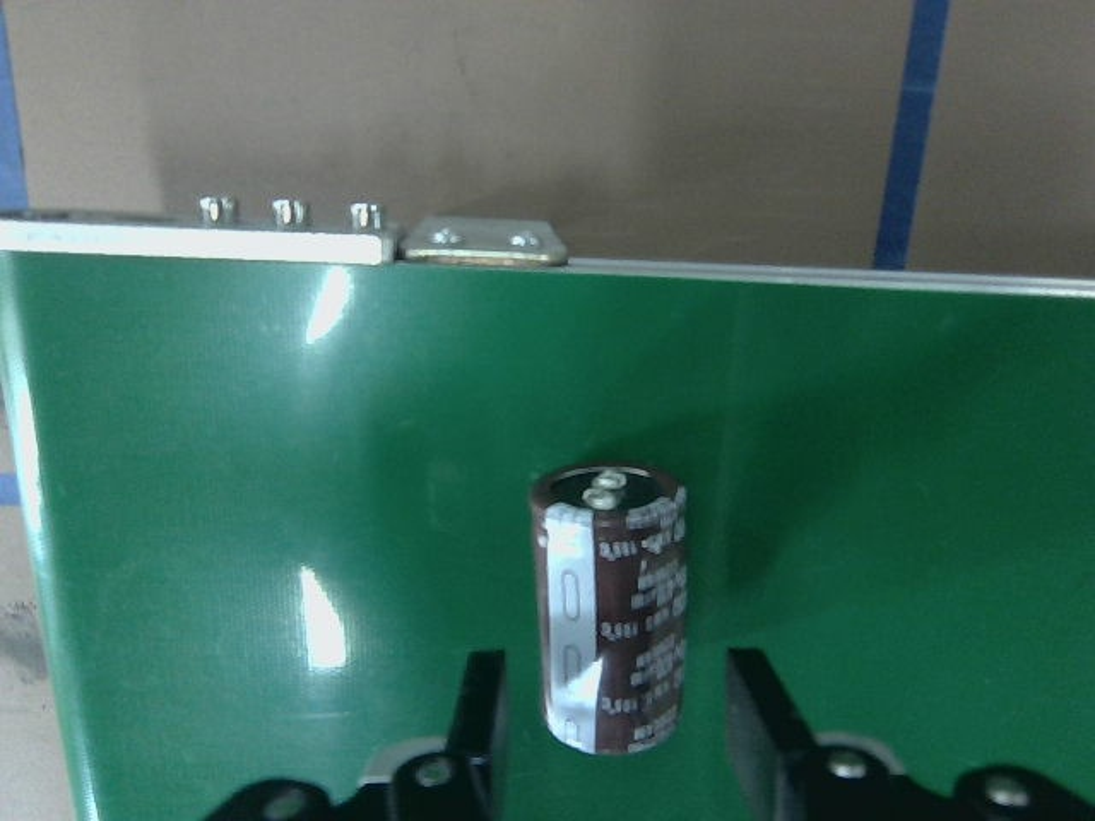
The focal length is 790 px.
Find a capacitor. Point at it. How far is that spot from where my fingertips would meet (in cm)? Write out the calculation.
Where the fingertips would meet: pixel (613, 697), depth ≈ 16.0 cm
Capacitor: pixel (606, 520), depth ≈ 14.1 cm
Ahead = object depth - fingertip depth = 14.1 - 16.0 = -1.9 cm
Right of the fingertips ≈ -0.3 cm
Down from the fingertips ≈ -3.9 cm
Total distance = √(ahead² + right² + down²) = √((-1.9)² + (-0.3)² + (-3.9)²) = 4.3 cm
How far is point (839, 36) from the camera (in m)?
0.211
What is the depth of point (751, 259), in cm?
22.7
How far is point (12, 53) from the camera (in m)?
0.199
